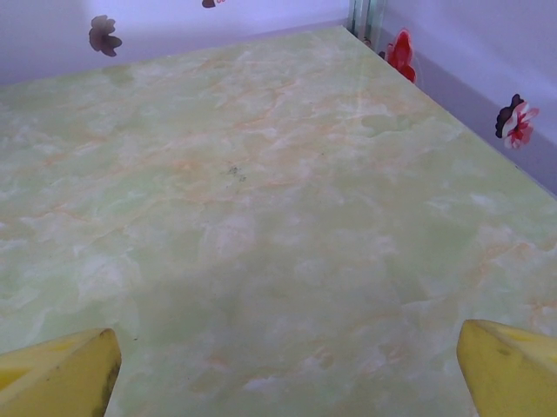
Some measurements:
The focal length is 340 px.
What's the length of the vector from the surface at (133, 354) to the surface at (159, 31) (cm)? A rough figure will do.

About 36 centimetres

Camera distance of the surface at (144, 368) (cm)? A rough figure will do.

About 16 centimetres

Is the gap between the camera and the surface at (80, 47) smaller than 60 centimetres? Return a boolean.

True

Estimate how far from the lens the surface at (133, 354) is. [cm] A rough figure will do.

About 16 centimetres

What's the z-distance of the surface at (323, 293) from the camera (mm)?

About 178 millimetres

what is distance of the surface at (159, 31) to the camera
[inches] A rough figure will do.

About 15 inches

